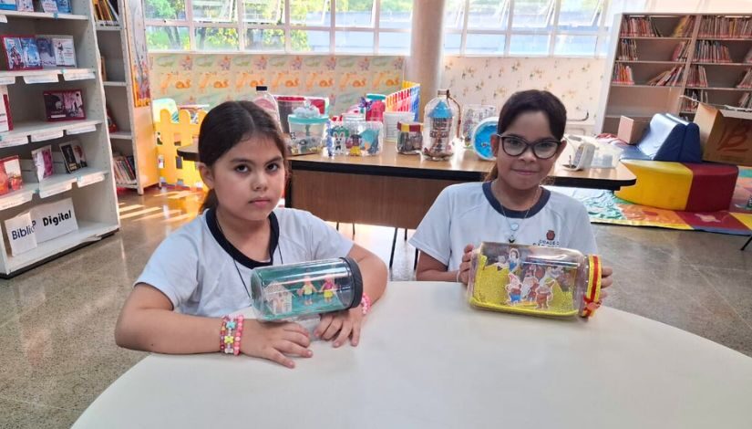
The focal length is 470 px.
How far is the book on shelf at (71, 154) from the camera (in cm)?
328.7
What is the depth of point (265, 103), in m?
2.504
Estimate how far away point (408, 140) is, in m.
2.496
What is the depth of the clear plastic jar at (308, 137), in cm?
249.0
